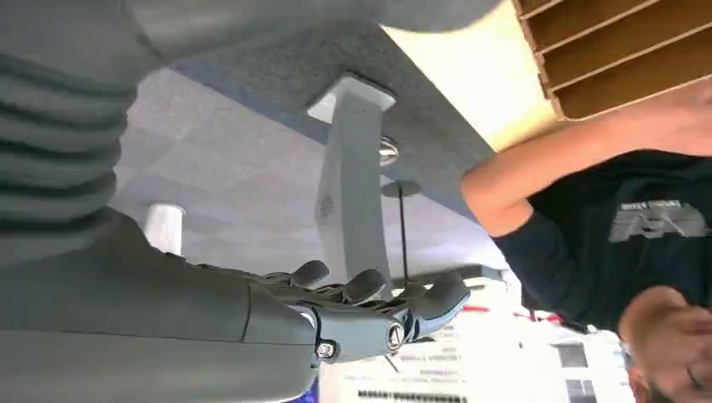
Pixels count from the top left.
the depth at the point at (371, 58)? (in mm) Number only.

1393

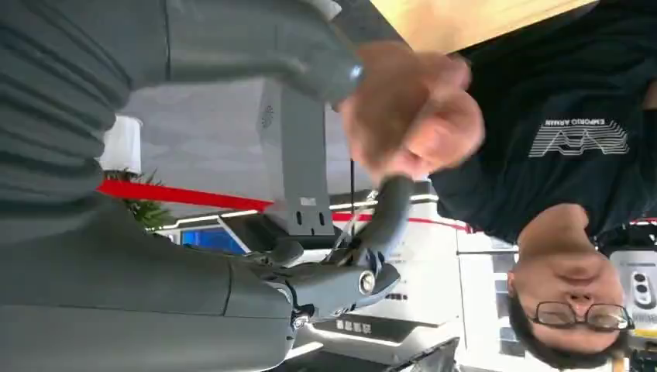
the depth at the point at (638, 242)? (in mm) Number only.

1368

